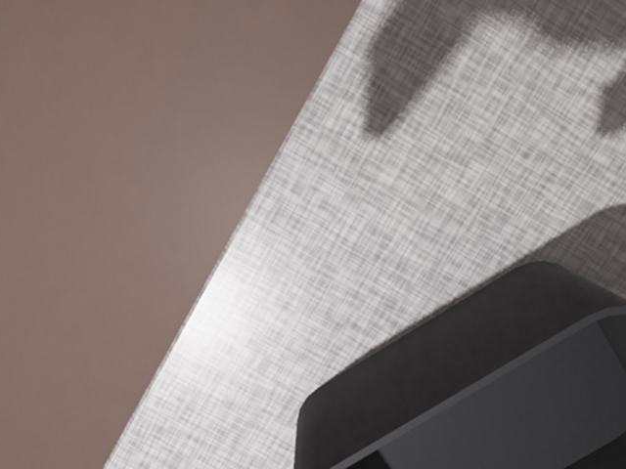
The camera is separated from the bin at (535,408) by 31 centimeters.
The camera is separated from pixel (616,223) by 29 centimeters.
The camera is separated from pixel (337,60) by 28 centimeters.
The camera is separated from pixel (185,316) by 101 centimeters.
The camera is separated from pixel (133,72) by 93 centimeters.
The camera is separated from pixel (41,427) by 105 centimeters.
